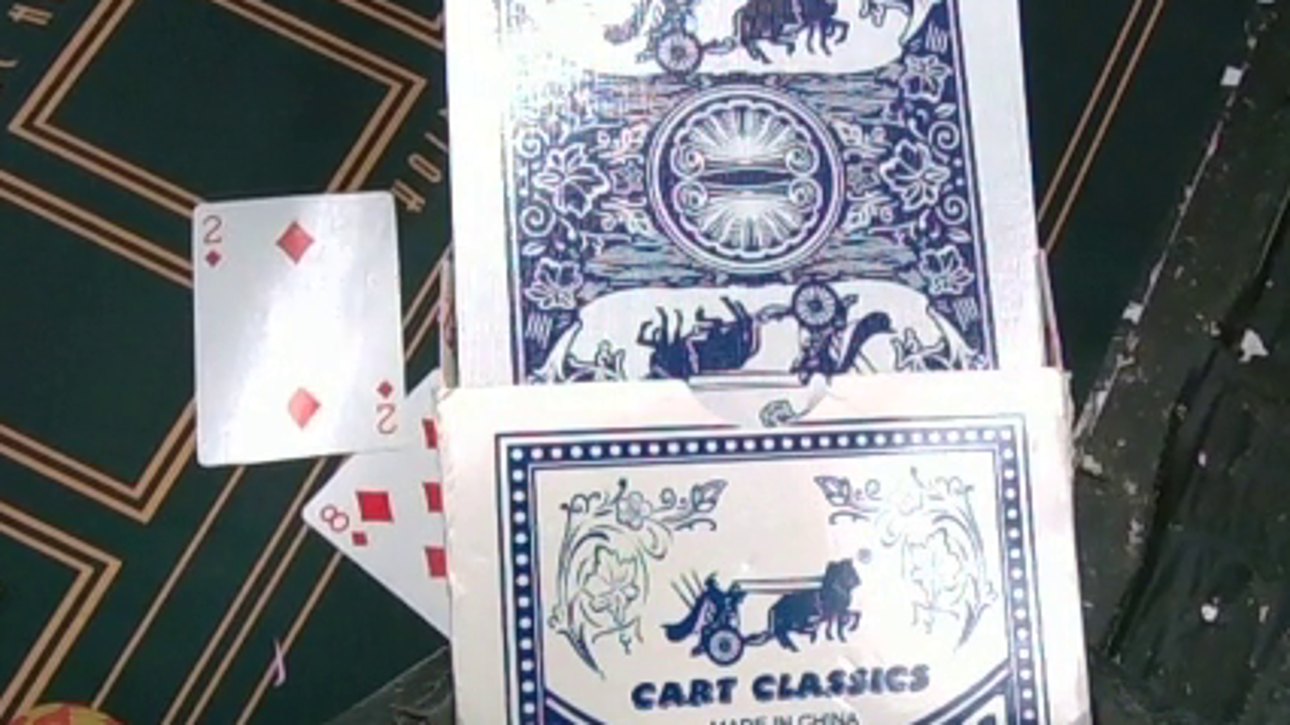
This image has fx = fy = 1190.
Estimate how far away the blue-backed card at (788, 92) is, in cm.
13.4
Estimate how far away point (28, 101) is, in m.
0.38
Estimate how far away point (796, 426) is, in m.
0.12
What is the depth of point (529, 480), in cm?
12.0
